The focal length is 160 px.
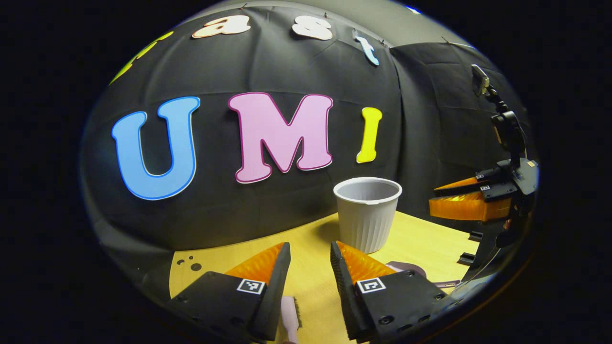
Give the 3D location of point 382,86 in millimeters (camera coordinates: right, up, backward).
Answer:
(446, 591, -674)

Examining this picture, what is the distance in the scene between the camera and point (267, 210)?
1.724 feet

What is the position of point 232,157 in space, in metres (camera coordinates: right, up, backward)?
(-0.221, 0.059, -0.415)

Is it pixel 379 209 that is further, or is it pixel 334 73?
pixel 334 73

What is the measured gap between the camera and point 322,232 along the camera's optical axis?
0.589m

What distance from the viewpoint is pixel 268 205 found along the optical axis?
0.522 m

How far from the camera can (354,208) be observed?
399 mm

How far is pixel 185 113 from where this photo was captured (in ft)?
0.961

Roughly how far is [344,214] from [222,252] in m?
0.486

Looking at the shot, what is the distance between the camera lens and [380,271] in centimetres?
7.5

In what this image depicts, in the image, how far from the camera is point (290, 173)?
0.531 meters

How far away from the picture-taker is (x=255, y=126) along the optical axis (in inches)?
16.75

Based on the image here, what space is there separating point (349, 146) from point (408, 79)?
1020 mm

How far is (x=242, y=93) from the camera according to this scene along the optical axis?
0.371 m

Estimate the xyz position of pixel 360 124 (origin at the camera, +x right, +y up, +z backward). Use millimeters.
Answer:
(248, 265, -642)

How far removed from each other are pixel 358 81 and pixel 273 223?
820 millimetres

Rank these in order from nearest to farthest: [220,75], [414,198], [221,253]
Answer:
1. [220,75]
2. [221,253]
3. [414,198]

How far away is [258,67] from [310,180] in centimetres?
50.6

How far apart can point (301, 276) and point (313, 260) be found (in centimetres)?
8.5

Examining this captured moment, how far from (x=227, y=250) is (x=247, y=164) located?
390 millimetres

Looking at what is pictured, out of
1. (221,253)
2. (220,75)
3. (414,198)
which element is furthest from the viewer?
(414,198)

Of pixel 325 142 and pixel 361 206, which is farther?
pixel 325 142

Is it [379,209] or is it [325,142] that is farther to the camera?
[325,142]
